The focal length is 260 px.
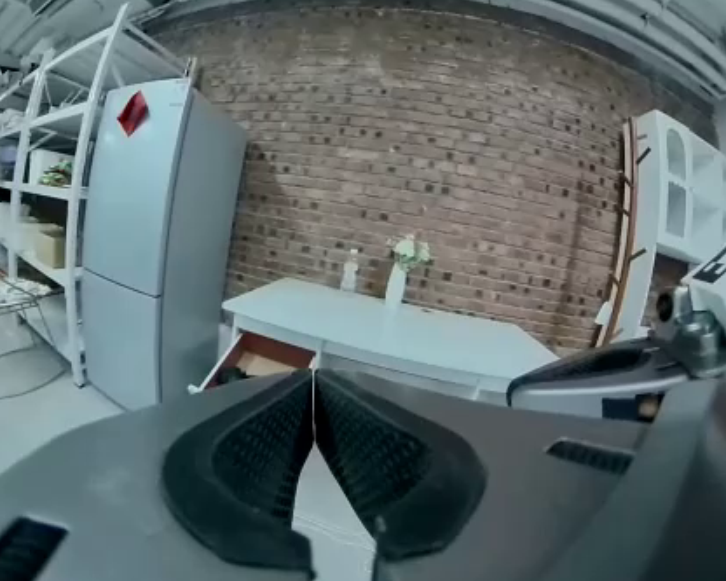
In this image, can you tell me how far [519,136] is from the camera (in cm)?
116.0

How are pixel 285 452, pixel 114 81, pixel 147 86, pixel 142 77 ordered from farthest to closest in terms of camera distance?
pixel 142 77 → pixel 114 81 → pixel 147 86 → pixel 285 452

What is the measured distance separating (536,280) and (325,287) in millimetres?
1094

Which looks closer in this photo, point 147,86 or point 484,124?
point 147,86

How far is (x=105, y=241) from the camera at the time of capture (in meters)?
0.753

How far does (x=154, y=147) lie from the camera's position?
67.1 centimetres

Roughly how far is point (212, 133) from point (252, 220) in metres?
0.537

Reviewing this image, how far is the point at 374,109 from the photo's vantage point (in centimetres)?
116.2

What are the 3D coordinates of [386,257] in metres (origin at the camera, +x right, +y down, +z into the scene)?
(0.119, -0.163, 1.323)

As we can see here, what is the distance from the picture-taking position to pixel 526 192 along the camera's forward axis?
1220 millimetres

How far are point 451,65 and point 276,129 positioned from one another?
1016 mm

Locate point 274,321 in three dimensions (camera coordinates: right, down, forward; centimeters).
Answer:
(-26.9, 10.3, 79.3)

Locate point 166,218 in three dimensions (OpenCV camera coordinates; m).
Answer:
(-0.699, -0.239, 0.755)

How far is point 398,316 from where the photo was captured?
113.0 cm

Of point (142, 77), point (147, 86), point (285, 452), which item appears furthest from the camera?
point (142, 77)

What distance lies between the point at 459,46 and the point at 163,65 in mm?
1697

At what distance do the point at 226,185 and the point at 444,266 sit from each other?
3.782ft

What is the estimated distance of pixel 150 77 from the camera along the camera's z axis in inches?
37.03

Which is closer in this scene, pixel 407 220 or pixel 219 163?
pixel 219 163

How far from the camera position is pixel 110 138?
65.3cm

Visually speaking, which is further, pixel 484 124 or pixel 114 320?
pixel 484 124

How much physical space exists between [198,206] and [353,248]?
766 mm

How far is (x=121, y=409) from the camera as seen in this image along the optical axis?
3.067 ft
